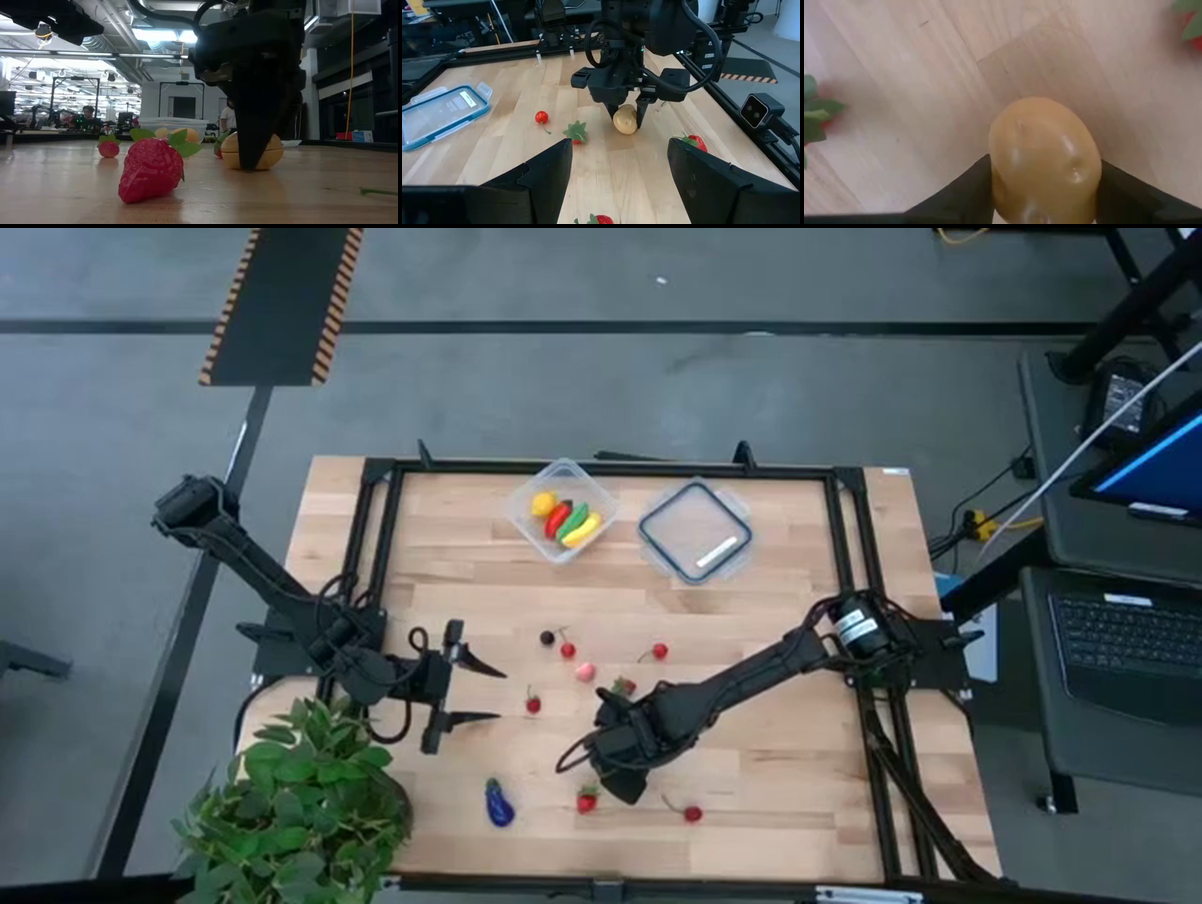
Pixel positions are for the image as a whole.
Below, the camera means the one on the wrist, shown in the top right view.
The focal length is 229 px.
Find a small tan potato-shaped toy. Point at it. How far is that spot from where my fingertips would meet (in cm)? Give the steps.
Where the fingertips would meet: at (1046, 164), depth ≈ 10.9 cm
Small tan potato-shaped toy: at (1044, 169), depth ≈ 7.9 cm
Forward = object depth - fingertip depth = 7.9 - 10.9 = -3.0 cm
Right of the fingertips ≈ -0.3 cm
Down from the fingertips ≈ -0.3 cm
Straight-line distance = √(forward² + right² + down²) = √((-3.0)² + (-0.3)² + (-0.3)²) = 3.0 cm
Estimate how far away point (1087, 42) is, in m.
0.100
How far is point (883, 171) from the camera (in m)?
0.118
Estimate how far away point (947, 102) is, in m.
0.109
